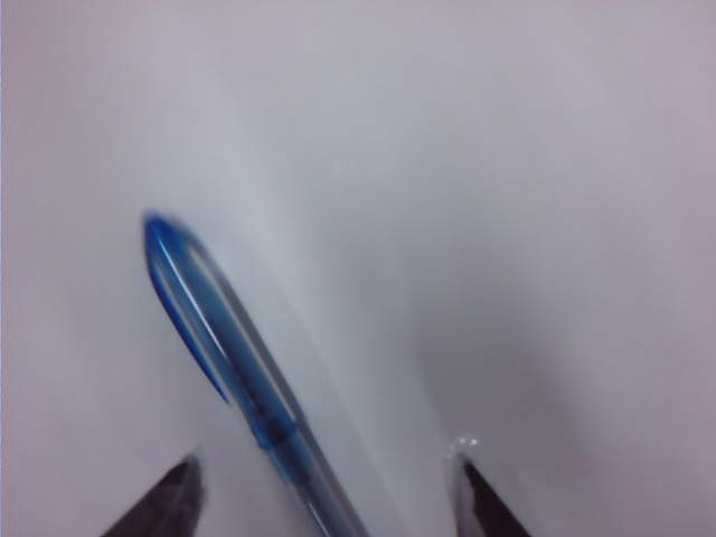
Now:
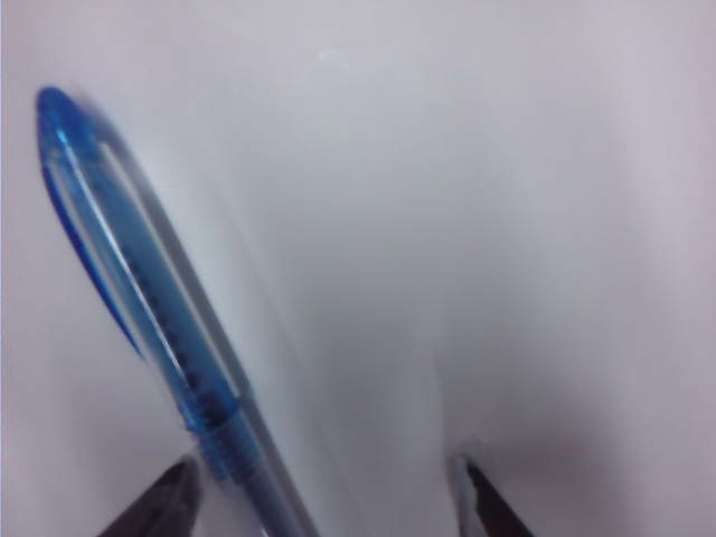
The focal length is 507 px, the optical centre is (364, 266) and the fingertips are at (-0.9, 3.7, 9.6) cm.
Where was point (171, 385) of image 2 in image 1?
[246, 414]
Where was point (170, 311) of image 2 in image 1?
[241, 359]
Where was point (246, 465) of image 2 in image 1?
[304, 473]
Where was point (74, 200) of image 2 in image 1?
[171, 287]
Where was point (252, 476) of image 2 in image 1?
[309, 481]
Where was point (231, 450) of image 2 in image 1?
[291, 461]
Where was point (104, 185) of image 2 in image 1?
[193, 276]
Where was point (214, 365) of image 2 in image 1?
[276, 398]
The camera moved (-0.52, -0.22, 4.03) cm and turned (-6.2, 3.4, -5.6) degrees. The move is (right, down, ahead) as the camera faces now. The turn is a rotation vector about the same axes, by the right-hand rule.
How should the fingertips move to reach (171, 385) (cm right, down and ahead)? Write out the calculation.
In image 1: (246, 414)
Lens distortion: small
With the camera's turn undone = (246, 414) rotated by (6.2, -3.4, 5.6) degrees = (206, 345)
Parallax in y = 345 − 385 = -40 px
Pixels from centre = 345 − 266 = 79 px
Depth = (focal length × move down − pixels from centre × move ahead) ÷ parallax = (507 × (-0.22) − 79 × 4.03) ÷ (-40) = (-111.54 − 318.37) ÷ (-40) = -429.91 ÷ (-40) = 10.7 cm
Right of the camera = (x − centre x) × depth ÷ focal length = (171 − 364) × 10.7 ÷ 507 = -4.1 cm
Down from the camera = (y − centre y) × depth ÷ focal length = (385 − 266) × 10.7 ÷ 507 = 2.5 cm
Offset = (right, down, depth) − fingertips = (-4.1, 2.5, 10.7) − (-0.9, 3.7, 9.6) = (-3.2, -1.2, 1.1) cm
Between the fingers? no
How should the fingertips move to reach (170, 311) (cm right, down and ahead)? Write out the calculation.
In image 1: (241, 359)
Lens distortion: small
With the camera's turn undone = (241, 359) rotated by (6.2, -3.4, 5.6) degrees = (205, 290)
Parallax in x = 205 − 170 = 35 px
Pixels from centre = 205 − 364 = -159 px
Depth = (focal length × move right − pixels from centre × move ahead) ÷ parallax = (507 × (-0.52) − (-159) × 4.03) ÷ 35 = (-263.64 − (-640.77)) ÷ 35 = 377.13 ÷ 35 = 10.8 cm
Right of the camera = (x − centre x) × depth ÷ focal length = (170 − 364) × 10.8 ÷ 507 = -4.1 cm
Down from the camera = (y − centre y) × depth ÷ focal length = (311 − 266) × 10.8 ÷ 507 = 1.0 cm
Offset = (right, down, depth) − fingertips = (-4.1, 1.0, 10.8) − (-0.9, 3.7, 9.6) = (-3.2, -2.7, 1.2) cm
Between the fingers? no
